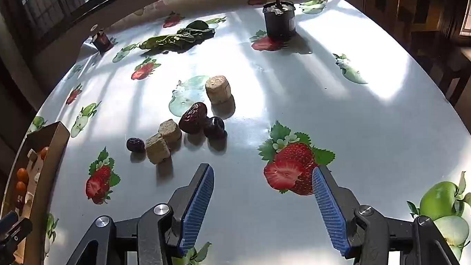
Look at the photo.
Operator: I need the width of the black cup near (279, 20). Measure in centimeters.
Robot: My estimate is 5.5 centimeters.
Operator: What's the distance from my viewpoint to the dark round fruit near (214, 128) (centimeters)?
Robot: That's 23.8 centimeters.
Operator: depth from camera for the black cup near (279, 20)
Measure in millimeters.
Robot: The depth is 360 millimeters.
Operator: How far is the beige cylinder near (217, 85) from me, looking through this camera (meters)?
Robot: Roughly 0.272 meters from the viewpoint.
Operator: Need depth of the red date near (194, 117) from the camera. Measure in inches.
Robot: The depth is 9.9 inches.
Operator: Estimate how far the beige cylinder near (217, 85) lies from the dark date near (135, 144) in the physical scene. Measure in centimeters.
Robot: Estimated: 13.7 centimeters.
